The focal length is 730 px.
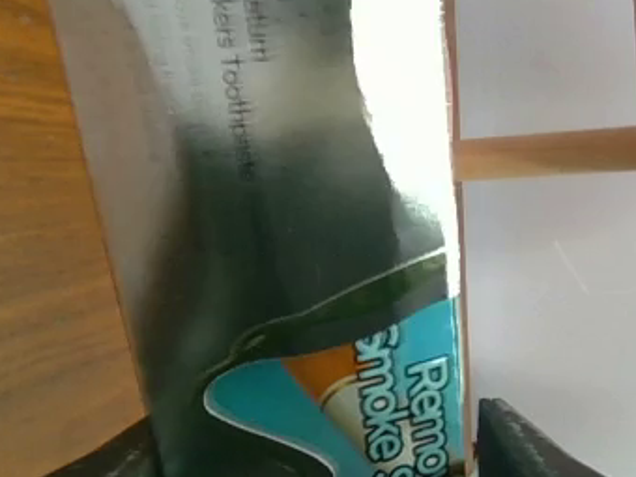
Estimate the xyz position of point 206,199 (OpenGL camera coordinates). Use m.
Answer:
(-0.015, 0.005, -0.100)

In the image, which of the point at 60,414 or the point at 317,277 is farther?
the point at 60,414

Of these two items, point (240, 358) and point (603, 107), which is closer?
point (240, 358)

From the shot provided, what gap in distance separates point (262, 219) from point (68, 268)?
0.600 ft

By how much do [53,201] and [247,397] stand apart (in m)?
0.177

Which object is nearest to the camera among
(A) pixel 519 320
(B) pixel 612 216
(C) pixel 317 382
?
(C) pixel 317 382

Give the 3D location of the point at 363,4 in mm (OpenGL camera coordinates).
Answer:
(5, 25, -81)

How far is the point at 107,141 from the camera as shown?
0.088 m

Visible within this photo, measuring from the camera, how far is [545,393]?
730 mm

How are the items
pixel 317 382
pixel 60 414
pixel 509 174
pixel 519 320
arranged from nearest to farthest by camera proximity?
pixel 317 382
pixel 60 414
pixel 509 174
pixel 519 320

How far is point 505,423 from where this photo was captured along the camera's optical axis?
11.8cm

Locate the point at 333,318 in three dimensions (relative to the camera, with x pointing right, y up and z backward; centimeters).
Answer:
(0.2, -1.1, -10.1)

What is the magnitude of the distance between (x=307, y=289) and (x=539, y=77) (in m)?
0.676

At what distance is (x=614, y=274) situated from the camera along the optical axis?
69.3cm

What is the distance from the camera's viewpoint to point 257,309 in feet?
0.338

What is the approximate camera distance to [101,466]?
0.102 metres

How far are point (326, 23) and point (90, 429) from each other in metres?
0.226

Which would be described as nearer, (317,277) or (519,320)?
(317,277)

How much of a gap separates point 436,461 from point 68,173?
0.201 m

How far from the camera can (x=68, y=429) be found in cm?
25.9

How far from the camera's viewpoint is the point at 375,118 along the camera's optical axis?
3.32 inches

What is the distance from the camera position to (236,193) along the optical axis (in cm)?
9.9

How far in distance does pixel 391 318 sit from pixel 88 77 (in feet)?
0.158
